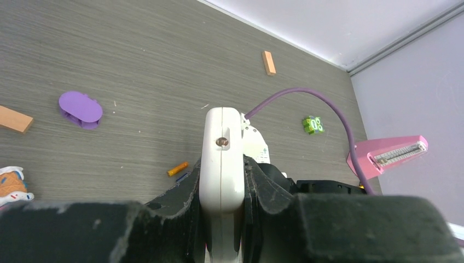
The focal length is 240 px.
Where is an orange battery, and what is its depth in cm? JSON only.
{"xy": [184, 164], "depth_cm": 45.6}
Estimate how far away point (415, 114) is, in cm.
80.0
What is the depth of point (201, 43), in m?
0.603
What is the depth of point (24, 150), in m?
0.340
